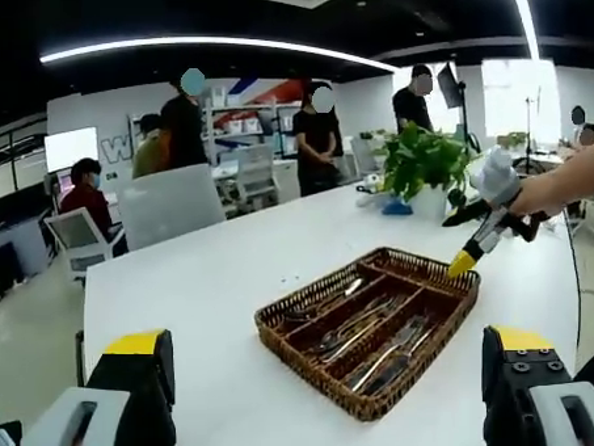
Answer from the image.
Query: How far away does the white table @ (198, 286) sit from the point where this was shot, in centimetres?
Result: 64.8
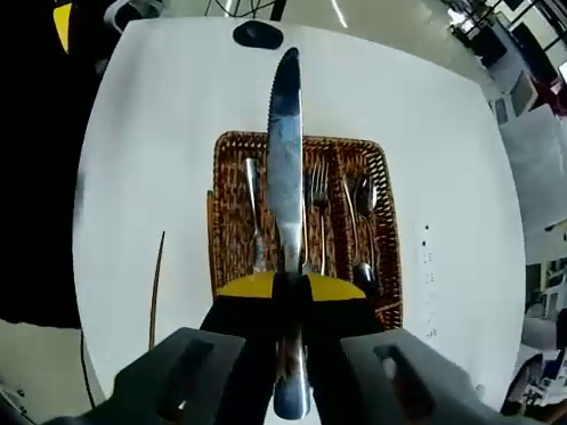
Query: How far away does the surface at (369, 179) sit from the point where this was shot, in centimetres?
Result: 35.8
